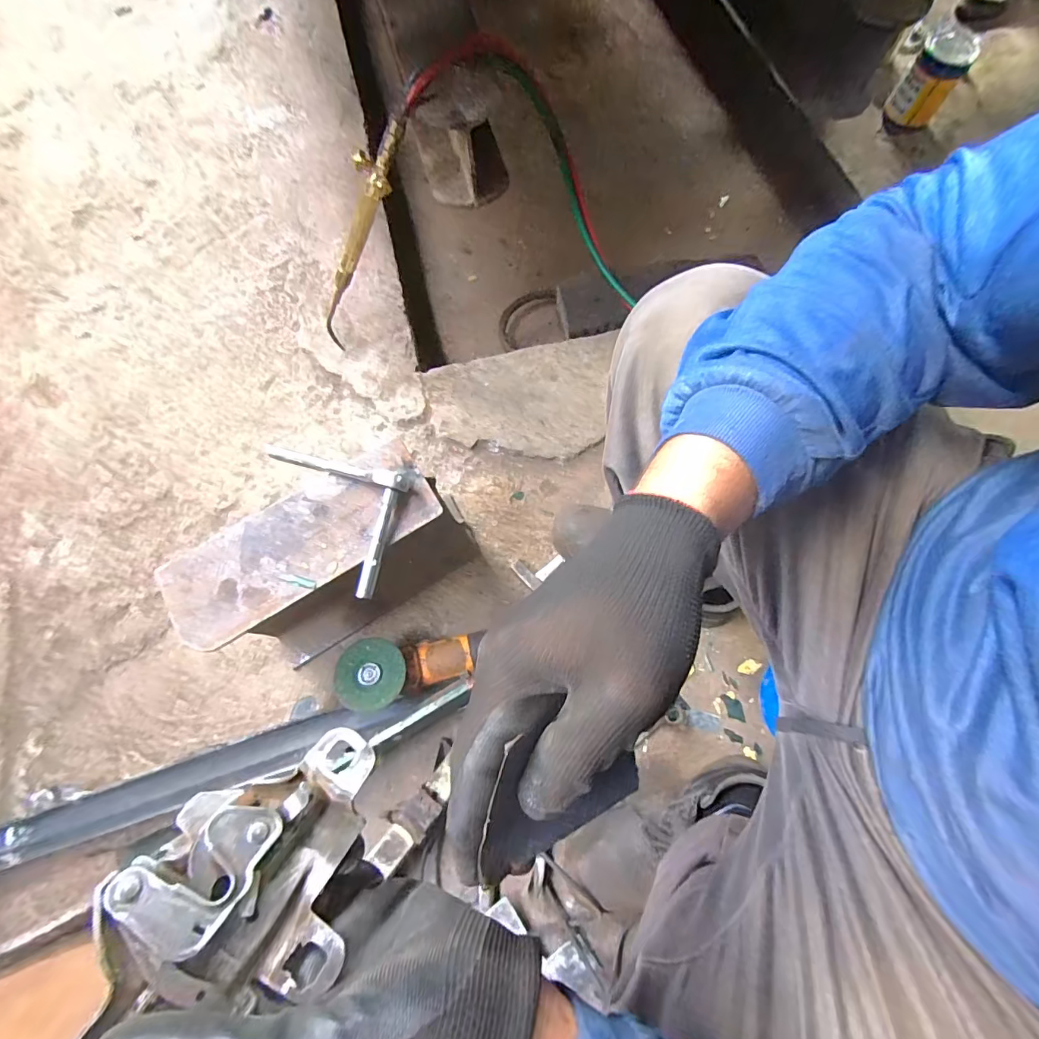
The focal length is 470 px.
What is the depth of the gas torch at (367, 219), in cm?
77.2
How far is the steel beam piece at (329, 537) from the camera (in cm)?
66.7
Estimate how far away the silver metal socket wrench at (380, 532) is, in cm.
54.6
